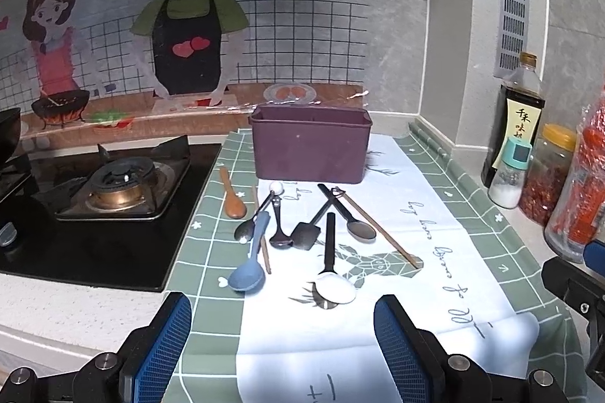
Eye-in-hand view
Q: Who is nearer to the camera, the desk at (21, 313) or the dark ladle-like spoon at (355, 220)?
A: the desk
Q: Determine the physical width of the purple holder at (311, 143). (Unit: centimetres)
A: about 18 centimetres
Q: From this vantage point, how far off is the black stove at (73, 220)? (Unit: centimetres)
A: about 43 centimetres
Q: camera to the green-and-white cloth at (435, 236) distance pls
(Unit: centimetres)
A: about 40 centimetres
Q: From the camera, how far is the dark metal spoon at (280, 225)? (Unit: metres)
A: about 0.42 metres
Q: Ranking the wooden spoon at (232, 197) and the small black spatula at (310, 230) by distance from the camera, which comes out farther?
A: the wooden spoon
